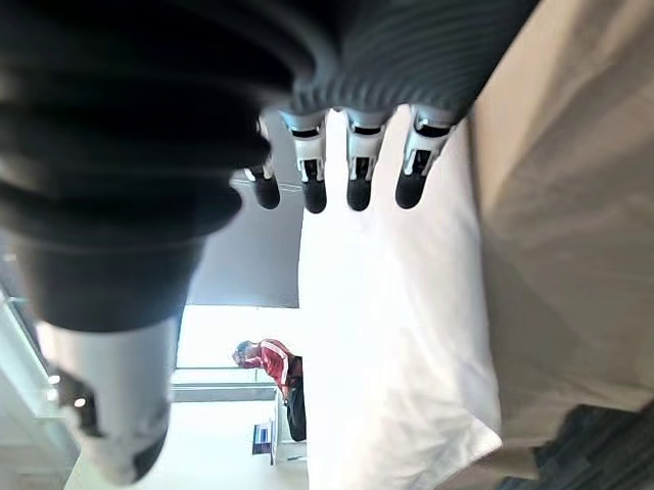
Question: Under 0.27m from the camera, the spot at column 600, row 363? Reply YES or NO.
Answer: NO

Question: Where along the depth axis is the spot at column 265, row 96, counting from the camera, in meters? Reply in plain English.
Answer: Seen from the camera, the spot at column 265, row 96 lies at a depth of 0.060m.

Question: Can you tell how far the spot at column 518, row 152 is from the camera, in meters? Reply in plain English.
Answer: Seen from the camera, the spot at column 518, row 152 lies at a depth of 0.290m.

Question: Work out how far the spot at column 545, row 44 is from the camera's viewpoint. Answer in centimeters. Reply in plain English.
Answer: The camera is separated from the spot at column 545, row 44 by 25.3cm.

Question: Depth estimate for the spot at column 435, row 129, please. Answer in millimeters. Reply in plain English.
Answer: Relative to the camera, the spot at column 435, row 129 sits at a depth of 117mm.

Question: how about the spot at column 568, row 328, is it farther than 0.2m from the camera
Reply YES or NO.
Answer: YES

